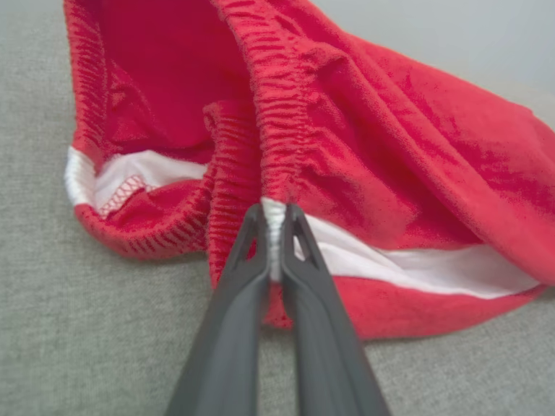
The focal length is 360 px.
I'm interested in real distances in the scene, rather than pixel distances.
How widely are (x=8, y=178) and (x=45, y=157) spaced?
17 mm

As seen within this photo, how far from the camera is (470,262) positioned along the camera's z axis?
151 mm

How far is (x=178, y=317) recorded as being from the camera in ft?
0.394

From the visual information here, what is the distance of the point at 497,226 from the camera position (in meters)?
0.133

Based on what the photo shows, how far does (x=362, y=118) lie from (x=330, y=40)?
28 mm

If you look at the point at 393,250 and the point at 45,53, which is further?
the point at 45,53

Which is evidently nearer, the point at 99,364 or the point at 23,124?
the point at 99,364

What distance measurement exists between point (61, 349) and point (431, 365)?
0.418 ft

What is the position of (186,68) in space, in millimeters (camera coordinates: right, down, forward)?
(-35, -54, 134)

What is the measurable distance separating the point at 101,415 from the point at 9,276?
2.09 inches

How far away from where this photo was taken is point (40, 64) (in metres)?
0.194

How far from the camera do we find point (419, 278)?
0.469 feet

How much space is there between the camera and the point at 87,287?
0.385 feet

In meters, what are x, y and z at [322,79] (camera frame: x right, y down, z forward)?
(0.015, -0.041, 0.112)

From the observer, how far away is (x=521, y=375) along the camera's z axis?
0.144 m

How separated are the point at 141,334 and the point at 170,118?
0.083 m

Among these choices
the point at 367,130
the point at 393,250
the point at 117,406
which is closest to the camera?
the point at 117,406

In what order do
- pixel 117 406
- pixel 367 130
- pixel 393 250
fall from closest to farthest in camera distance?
1. pixel 117 406
2. pixel 367 130
3. pixel 393 250

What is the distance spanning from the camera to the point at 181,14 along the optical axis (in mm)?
121

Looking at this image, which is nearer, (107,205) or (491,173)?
(107,205)

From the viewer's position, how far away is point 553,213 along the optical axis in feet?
0.507

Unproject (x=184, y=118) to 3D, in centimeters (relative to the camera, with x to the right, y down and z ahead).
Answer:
(-3.8, -3.7, 14.5)

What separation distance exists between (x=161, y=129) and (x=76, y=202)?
0.047 meters
